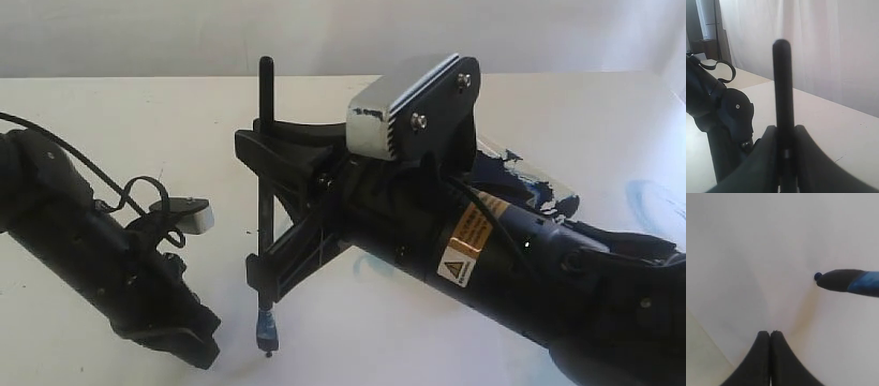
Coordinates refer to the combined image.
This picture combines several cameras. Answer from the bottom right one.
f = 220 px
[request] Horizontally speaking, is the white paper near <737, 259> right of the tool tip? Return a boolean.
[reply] false
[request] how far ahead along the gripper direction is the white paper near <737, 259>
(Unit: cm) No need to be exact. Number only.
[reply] 2
